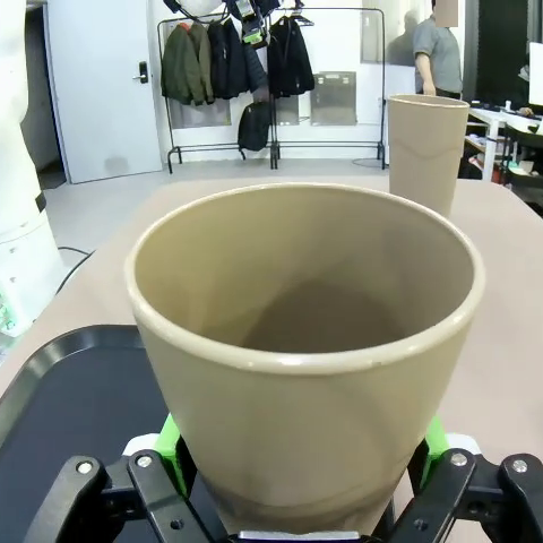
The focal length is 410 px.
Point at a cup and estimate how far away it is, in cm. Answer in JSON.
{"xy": [304, 311], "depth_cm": 14.0}
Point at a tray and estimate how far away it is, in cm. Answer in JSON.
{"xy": [85, 395], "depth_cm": 26.2}
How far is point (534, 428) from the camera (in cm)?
22.5
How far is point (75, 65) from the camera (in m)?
3.111
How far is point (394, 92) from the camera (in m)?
3.414
